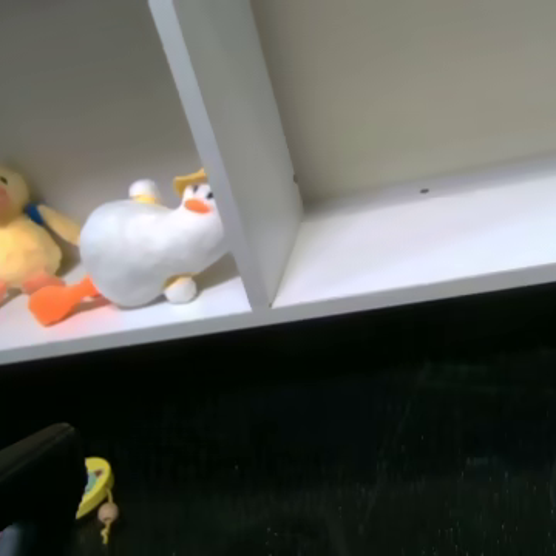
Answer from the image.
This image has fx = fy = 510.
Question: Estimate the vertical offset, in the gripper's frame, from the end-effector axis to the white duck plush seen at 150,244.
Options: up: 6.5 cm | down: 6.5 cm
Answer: down: 6.5 cm

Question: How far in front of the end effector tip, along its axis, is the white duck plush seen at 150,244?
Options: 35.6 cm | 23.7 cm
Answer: 23.7 cm

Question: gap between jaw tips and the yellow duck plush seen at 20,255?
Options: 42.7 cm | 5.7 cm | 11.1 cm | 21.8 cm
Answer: 42.7 cm

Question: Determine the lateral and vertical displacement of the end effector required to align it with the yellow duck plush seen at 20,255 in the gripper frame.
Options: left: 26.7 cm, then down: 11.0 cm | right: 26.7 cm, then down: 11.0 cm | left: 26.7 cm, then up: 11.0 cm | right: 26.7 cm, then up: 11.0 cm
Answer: left: 26.7 cm, then down: 11.0 cm

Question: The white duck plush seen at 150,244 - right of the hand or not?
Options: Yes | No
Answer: No

